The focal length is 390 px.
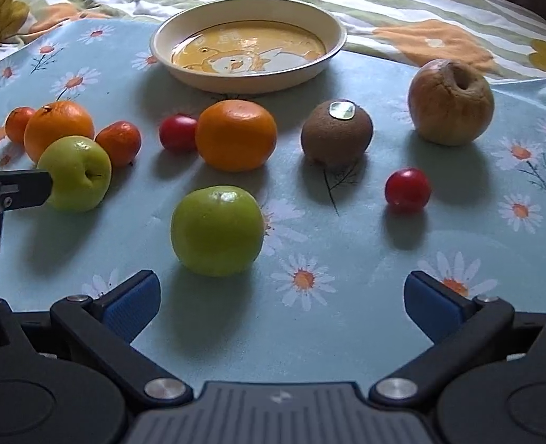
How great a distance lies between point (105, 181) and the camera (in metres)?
0.251

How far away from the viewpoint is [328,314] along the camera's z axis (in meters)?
0.215

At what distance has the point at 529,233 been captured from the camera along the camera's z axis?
0.794 ft

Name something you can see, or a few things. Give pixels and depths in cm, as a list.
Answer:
- wrinkled brownish apple [451,102]: 25.9 cm
- kiwi [337,134]: 26.4 cm

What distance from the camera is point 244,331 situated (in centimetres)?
20.9

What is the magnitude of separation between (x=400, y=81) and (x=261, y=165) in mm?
181

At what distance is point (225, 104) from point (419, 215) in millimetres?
155

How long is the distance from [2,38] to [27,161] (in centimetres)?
97.4

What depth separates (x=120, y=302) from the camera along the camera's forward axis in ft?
0.341

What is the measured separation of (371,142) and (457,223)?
9.7 centimetres

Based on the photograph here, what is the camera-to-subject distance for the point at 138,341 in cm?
20.3

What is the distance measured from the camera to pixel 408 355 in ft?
0.643

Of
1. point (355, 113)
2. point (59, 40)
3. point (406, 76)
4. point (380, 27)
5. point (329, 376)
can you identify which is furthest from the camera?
point (380, 27)

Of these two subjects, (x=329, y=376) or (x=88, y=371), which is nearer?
(x=88, y=371)

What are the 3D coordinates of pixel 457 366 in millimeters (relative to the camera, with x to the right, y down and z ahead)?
(35, 28, 66)

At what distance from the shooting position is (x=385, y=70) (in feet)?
1.234

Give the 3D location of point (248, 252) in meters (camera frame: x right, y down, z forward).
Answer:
(-0.013, 0.016, 0.209)

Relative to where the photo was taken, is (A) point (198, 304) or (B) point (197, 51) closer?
(A) point (198, 304)
